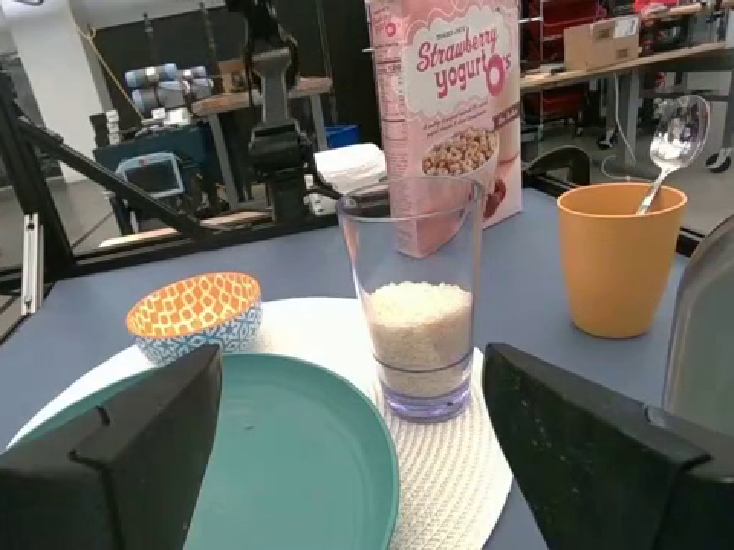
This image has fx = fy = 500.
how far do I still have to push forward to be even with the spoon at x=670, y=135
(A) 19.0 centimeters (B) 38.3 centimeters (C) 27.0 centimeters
C
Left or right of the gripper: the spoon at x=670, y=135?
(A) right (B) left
A
